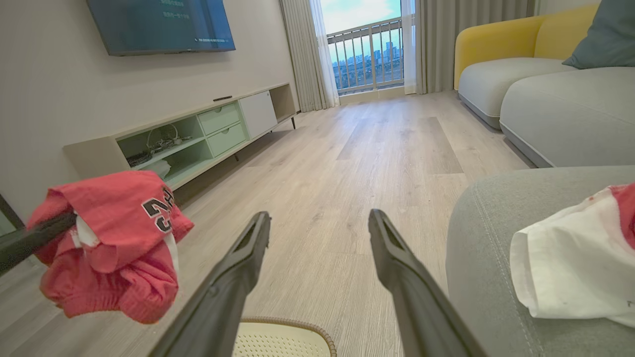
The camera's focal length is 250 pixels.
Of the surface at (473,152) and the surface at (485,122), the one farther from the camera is the surface at (485,122).
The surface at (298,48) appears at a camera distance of 3.44 m.
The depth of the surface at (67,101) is 1.13 m.
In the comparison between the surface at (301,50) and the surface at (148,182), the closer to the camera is the surface at (148,182).
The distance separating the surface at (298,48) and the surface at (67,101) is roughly 2.89 m.
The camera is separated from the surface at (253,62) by 2.64 m.
